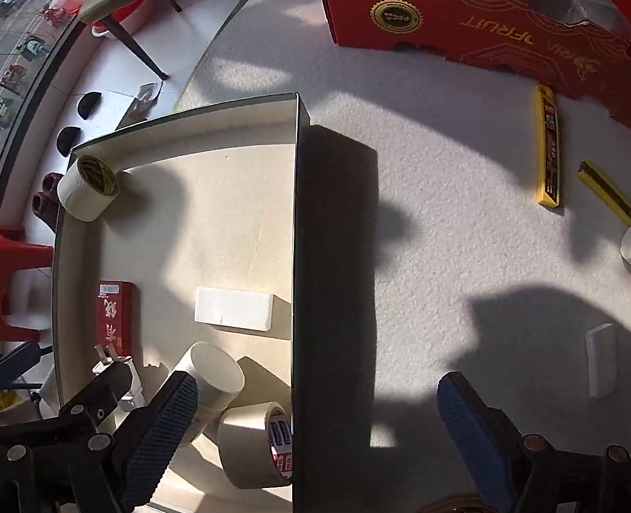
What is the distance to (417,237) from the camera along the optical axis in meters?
0.199

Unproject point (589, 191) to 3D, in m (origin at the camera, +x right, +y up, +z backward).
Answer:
(0.205, 0.055, -0.179)

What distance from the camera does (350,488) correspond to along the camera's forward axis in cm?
18.7

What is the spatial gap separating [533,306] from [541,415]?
79mm

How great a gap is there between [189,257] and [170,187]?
2.30 inches

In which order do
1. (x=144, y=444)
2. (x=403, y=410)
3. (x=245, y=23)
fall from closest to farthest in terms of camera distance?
1. (x=144, y=444)
2. (x=403, y=410)
3. (x=245, y=23)

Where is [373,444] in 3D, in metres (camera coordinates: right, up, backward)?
(0.039, -0.124, -0.189)

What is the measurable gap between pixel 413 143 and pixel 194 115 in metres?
0.152

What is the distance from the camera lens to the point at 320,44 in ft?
0.747

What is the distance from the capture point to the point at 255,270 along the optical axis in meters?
0.210

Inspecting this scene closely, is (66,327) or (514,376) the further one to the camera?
(66,327)

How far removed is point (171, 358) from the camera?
21.3cm

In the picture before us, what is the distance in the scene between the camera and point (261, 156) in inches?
8.59

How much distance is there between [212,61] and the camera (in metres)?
0.242

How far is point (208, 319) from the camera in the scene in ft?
0.659

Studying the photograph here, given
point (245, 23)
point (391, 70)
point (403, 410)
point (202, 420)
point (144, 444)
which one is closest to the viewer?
point (144, 444)

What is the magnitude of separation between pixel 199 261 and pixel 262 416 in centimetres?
11.3

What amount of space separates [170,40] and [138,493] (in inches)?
53.64

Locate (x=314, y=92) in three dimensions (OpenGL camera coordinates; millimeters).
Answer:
(-1, 123, -223)

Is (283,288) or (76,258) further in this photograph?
(76,258)

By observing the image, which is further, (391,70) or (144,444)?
(391,70)

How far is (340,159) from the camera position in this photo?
214 millimetres

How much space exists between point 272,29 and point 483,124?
7.58 inches
